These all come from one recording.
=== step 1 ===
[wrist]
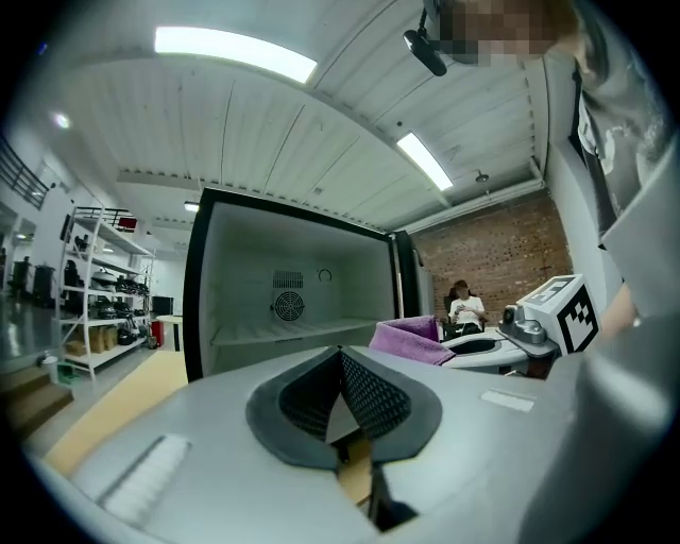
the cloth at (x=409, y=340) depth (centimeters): 15
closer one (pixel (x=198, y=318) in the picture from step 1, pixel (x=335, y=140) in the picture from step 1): pixel (x=198, y=318) in the picture from step 1
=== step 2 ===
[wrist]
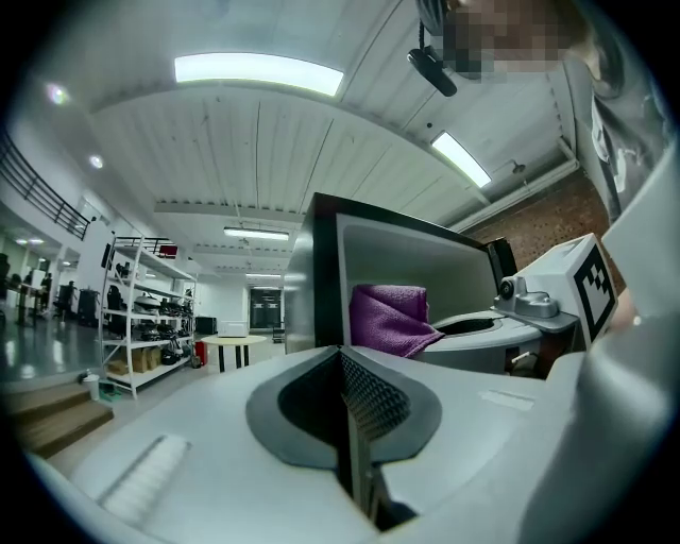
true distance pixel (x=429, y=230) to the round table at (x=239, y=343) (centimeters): 233
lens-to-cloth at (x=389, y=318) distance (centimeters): 12
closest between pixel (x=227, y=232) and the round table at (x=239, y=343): round table at (x=239, y=343)
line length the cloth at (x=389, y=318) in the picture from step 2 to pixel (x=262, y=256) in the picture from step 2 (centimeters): 426
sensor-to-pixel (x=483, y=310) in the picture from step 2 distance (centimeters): 28
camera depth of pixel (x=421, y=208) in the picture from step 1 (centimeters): 311
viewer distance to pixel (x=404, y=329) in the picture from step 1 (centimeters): 16
